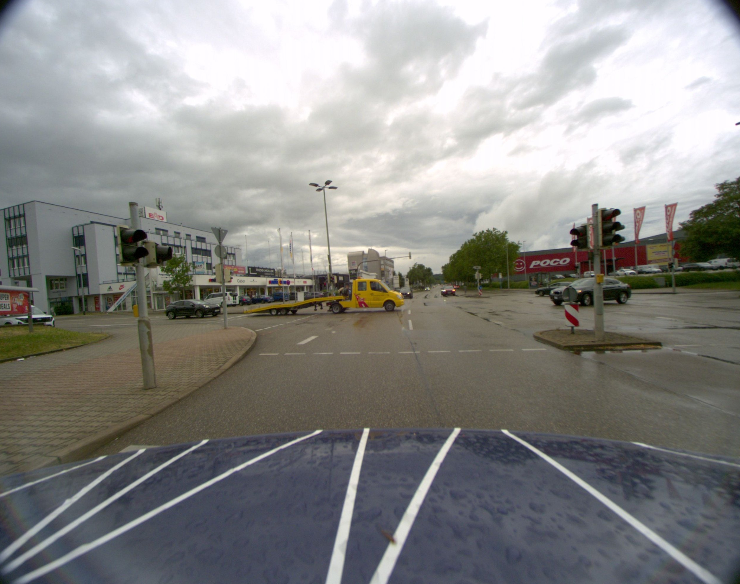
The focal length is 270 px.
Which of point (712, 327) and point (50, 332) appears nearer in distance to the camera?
point (712, 327)

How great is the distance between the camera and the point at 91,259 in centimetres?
4138

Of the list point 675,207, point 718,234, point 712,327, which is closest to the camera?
point 712,327

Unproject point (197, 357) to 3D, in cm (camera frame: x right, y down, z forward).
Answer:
(-443, 170, 688)

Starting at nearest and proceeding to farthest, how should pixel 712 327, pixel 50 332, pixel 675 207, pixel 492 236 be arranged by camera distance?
pixel 712 327, pixel 50 332, pixel 675 207, pixel 492 236

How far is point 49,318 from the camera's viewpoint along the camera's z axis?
54.1ft

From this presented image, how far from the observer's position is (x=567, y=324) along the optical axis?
7252 mm

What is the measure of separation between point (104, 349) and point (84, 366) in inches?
104

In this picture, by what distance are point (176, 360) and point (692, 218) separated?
4278cm

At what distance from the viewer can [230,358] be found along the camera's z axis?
21.8 feet

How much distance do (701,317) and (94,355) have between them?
20.2m

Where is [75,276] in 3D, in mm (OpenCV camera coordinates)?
(-47097, -2429, 42567)

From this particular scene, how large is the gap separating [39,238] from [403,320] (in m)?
56.5

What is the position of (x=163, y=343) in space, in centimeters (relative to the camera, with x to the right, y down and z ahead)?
(-725, 180, 936)

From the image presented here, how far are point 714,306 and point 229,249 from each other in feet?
245

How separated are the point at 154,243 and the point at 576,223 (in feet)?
227

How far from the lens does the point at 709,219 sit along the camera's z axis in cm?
2434

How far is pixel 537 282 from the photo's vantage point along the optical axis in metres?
47.0

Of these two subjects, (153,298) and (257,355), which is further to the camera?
(153,298)

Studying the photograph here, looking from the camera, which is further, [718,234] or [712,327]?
[718,234]

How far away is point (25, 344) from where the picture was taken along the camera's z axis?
8.18m

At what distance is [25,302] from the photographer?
31.5 feet

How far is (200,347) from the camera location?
8.34m
